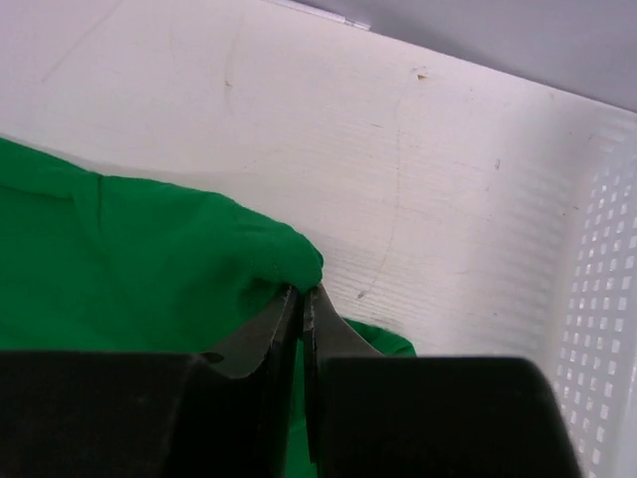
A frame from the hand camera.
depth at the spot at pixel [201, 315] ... 20.3 cm
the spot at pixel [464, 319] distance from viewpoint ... 26.0 cm
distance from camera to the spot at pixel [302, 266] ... 15.3 cm
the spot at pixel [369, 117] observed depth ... 26.7 cm
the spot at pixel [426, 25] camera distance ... 26.5 cm
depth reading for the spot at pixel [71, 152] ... 25.0 cm
